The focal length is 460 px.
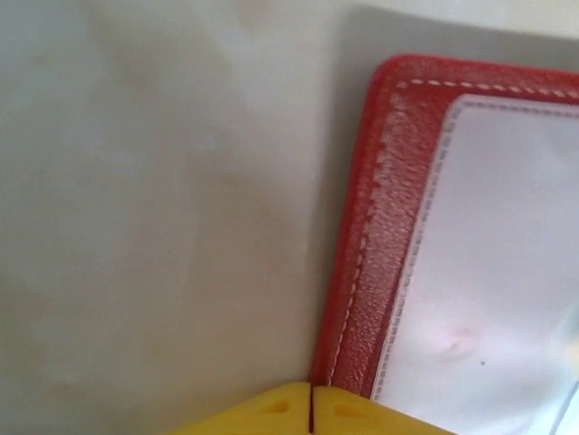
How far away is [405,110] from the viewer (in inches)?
2.69

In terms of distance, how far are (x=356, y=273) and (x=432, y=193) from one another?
18mm

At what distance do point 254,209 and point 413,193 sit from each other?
26mm

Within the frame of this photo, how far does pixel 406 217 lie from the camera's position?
0.076 metres

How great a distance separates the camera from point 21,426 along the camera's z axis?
7.5 cm

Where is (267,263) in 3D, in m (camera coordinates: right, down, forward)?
(-0.004, 0.008, 0.077)

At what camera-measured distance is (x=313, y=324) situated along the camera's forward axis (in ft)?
0.280

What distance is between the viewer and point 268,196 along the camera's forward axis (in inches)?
2.84

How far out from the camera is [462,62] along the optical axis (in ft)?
0.227

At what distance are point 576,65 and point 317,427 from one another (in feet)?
0.253

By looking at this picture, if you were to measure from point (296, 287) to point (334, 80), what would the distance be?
35 mm

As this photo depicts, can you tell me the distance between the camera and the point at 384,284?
0.080m

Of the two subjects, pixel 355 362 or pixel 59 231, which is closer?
pixel 59 231

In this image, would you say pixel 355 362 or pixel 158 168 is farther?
pixel 355 362

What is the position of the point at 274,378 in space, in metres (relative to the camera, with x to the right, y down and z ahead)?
(-0.003, 0.031, 0.088)

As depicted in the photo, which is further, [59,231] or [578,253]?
[578,253]

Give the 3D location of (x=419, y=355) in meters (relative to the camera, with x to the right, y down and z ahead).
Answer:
(0.026, 0.028, 0.090)

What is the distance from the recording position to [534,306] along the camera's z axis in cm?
9.5

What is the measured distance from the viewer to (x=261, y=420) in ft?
0.239

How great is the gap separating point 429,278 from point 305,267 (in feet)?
0.076

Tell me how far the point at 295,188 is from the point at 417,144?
20mm
